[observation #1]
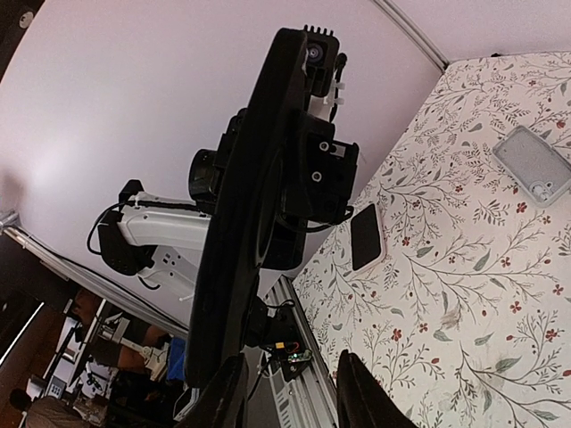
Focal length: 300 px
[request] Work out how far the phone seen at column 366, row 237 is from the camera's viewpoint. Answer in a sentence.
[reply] The depth at the phone seen at column 366, row 237 is 56.9 cm.
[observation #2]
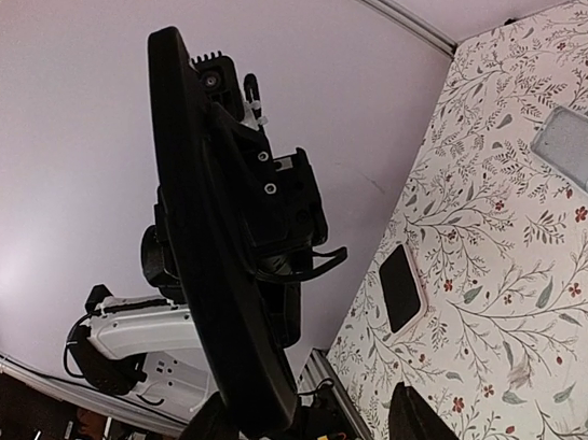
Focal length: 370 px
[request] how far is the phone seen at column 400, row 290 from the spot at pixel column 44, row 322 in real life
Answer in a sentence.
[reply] A straight line from the spot at pixel column 44, row 322 to the phone seen at column 400, row 290 would be 70.4 cm long.
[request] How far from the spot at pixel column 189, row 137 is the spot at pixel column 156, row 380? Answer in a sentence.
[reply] The straight-line distance between the spot at pixel column 156, row 380 and the spot at pixel column 189, row 137 is 41.9 cm.
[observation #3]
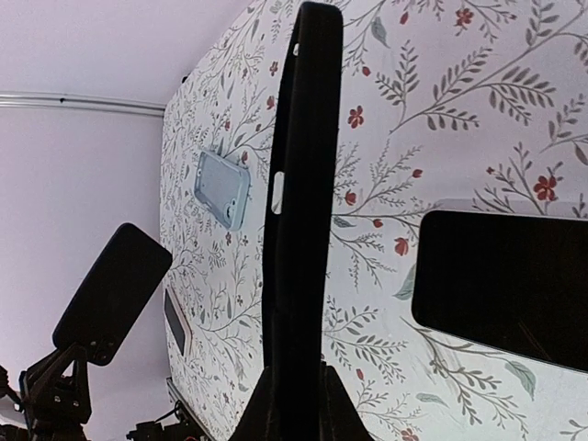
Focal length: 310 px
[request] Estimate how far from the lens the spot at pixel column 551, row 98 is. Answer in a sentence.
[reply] As far as I can tell, the spot at pixel column 551, row 98 is 11.3 cm from the camera.
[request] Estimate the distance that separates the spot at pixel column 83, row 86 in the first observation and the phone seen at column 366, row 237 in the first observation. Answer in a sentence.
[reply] As the crow flies, the spot at pixel column 83, row 86 in the first observation to the phone seen at column 366, row 237 in the first observation is 70.8 cm.
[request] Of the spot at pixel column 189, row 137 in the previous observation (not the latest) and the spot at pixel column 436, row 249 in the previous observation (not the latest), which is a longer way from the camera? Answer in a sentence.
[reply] Given the spot at pixel column 189, row 137 in the previous observation (not the latest) and the spot at pixel column 436, row 249 in the previous observation (not the latest), the farther one from the lens is the spot at pixel column 436, row 249 in the previous observation (not the latest).
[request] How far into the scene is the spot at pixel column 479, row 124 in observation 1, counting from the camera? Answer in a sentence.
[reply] The spot at pixel column 479, row 124 in observation 1 lies at roughly 46.1 cm from the camera.
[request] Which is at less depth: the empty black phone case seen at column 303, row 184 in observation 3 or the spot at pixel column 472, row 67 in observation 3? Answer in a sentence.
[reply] Checking the empty black phone case seen at column 303, row 184 in observation 3 against the spot at pixel column 472, row 67 in observation 3, the one with less depth is the empty black phone case seen at column 303, row 184 in observation 3.
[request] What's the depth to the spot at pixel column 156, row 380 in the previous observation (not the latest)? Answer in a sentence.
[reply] As far as I can tell, the spot at pixel column 156, row 380 in the previous observation (not the latest) is 42.3 cm from the camera.
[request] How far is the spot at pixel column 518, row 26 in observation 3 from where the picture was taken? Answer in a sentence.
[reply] The depth at the spot at pixel column 518, row 26 in observation 3 is 12.0 cm.
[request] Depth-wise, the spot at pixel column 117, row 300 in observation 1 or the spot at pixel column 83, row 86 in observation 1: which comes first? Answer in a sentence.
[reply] In the comparison between the spot at pixel column 117, row 300 in observation 1 and the spot at pixel column 83, row 86 in observation 1, the closer to the camera is the spot at pixel column 83, row 86 in observation 1.
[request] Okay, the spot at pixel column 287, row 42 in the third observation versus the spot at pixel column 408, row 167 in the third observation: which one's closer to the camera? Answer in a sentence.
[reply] Of the spot at pixel column 287, row 42 in the third observation and the spot at pixel column 408, row 167 in the third observation, nearest the camera position is the spot at pixel column 408, row 167 in the third observation.
